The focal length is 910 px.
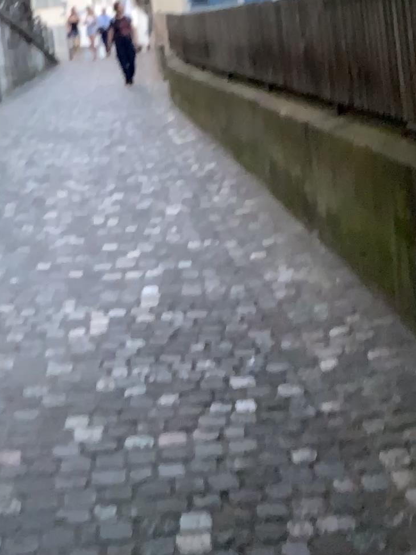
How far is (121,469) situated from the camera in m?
2.97

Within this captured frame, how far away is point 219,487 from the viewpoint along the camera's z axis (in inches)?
112

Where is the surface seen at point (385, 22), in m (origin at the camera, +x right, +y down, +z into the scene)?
(0.74, -1.06, 3.75)

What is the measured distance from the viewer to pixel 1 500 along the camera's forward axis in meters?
2.82

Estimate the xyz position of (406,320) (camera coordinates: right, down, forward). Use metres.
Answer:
(0.80, 0.17, 3.80)

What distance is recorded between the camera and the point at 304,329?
4.06 metres

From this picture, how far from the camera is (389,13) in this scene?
12.0 ft

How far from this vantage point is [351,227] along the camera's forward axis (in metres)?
4.45

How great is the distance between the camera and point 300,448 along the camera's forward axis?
305 cm

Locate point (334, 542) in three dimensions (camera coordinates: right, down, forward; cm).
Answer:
(33, 70, 255)

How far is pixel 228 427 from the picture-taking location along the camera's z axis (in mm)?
3230

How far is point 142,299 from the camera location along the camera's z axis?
4.58 meters
